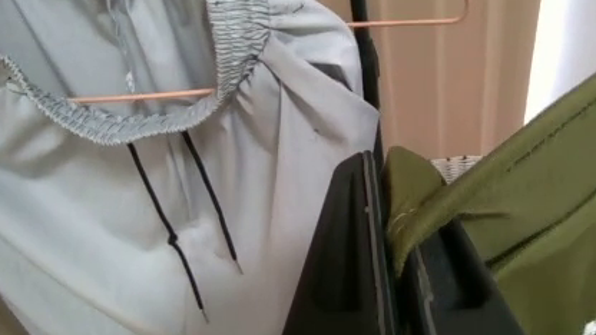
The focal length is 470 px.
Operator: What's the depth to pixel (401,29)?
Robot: It's roughly 95.1 cm from the lens.
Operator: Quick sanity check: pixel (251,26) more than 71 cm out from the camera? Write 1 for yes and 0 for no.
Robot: 0
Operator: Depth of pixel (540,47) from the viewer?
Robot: I'd say 136.8 cm.
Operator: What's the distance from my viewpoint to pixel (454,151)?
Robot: The camera is 129.3 cm from pixel (454,151).
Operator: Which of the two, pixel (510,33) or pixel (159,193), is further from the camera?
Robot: Pixel (510,33) lies farther out.
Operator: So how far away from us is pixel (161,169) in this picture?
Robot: About 44.9 cm from the camera.
